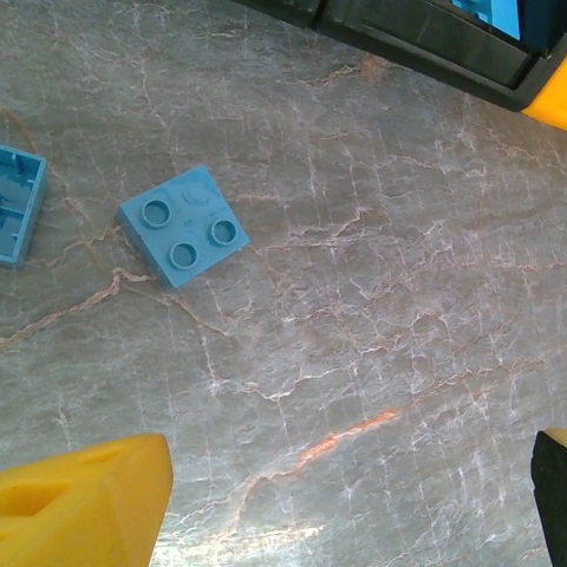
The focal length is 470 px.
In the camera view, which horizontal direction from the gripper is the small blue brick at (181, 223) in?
Left

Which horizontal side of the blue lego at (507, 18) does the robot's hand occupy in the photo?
Left

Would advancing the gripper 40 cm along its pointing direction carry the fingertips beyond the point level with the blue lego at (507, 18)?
Yes

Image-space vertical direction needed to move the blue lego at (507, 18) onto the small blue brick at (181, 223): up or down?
Down

